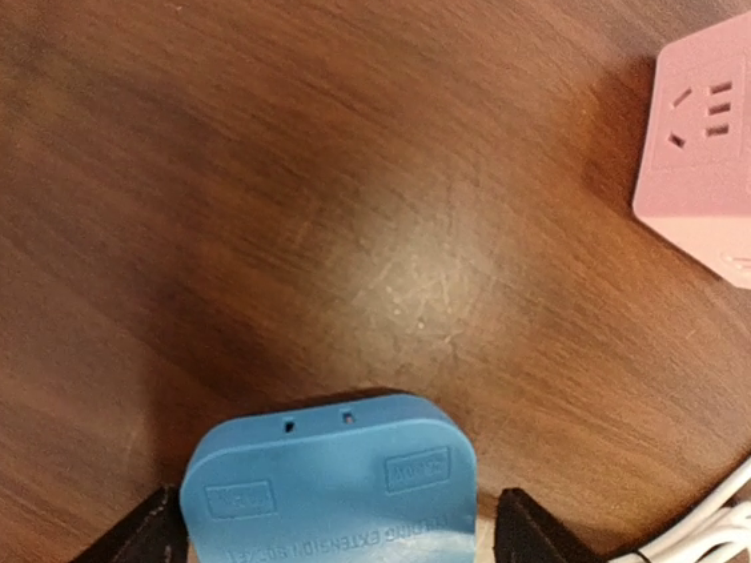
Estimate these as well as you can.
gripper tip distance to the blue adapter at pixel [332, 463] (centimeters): 1.8
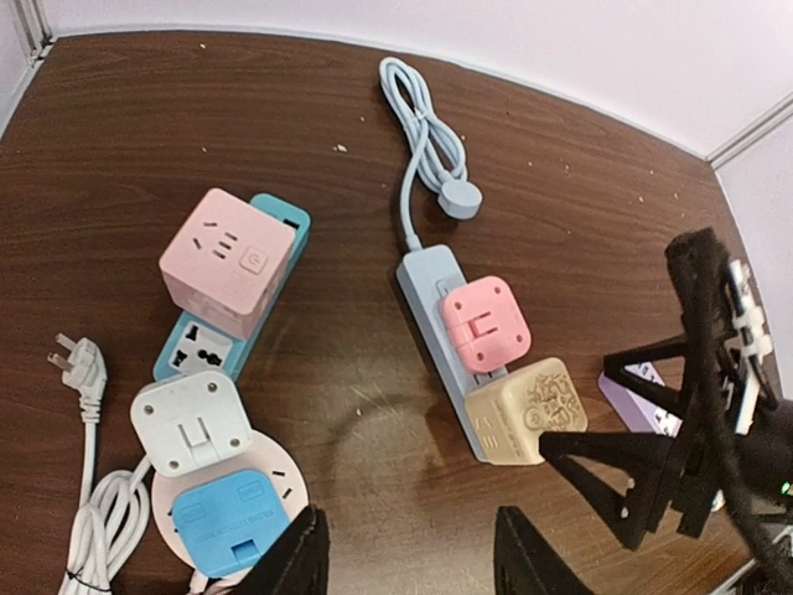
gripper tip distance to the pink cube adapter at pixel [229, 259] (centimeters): 17.0
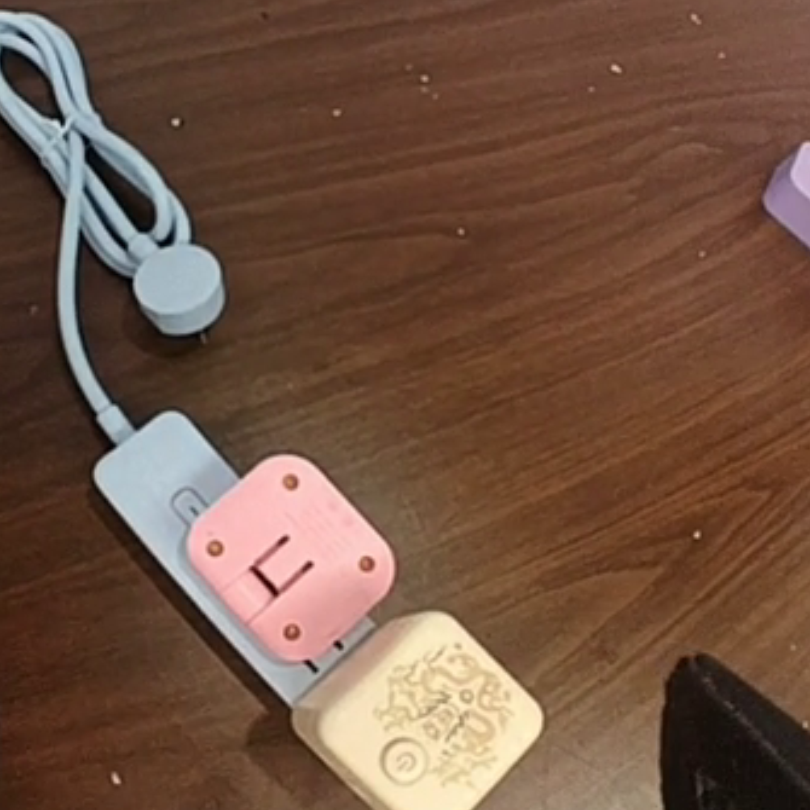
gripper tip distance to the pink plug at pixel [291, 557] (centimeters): 18.5
